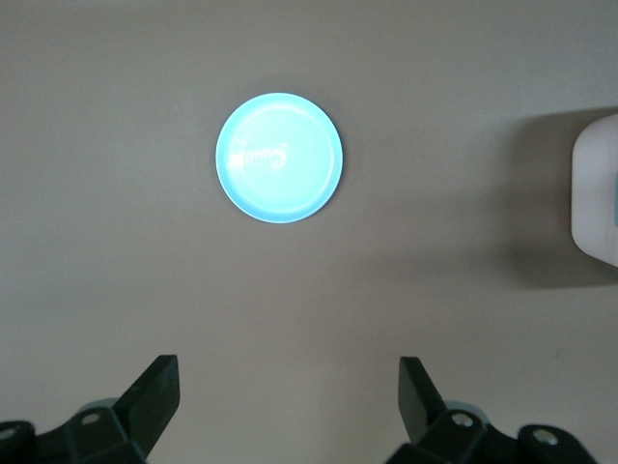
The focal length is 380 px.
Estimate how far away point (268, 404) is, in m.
0.627
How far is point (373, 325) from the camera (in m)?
0.594
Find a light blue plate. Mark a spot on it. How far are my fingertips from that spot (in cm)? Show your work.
Where the fingertips would meet: pixel (288, 377), depth ~ 16.4 cm
Light blue plate: pixel (280, 154), depth ~ 55.5 cm
Ahead = object depth - fingertip depth = 55.5 - 16.4 = 39.1 cm
Right of the fingertips ~ -3.6 cm
Down from the fingertips ~ -18.3 cm
Total distance = sqrt(ahead**2 + right**2 + down**2) = sqrt(39.1**2 + (-3.6)**2 + (-18.3)**2) = 43.3 cm
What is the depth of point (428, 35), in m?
0.520
